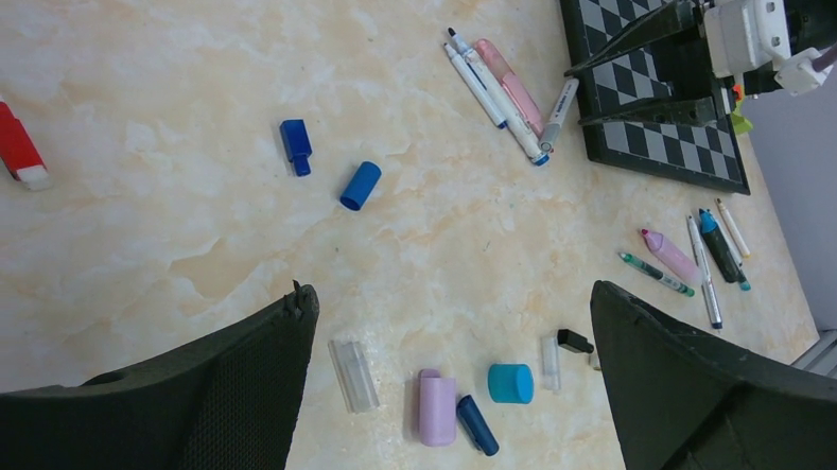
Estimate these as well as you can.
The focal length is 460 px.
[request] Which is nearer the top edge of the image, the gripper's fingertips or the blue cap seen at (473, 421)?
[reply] the gripper's fingertips
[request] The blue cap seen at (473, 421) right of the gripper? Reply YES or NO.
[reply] YES
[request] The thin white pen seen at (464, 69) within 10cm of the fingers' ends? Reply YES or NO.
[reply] NO
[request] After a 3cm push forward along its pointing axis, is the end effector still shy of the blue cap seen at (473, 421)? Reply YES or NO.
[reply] NO
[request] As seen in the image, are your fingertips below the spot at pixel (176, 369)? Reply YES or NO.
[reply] NO
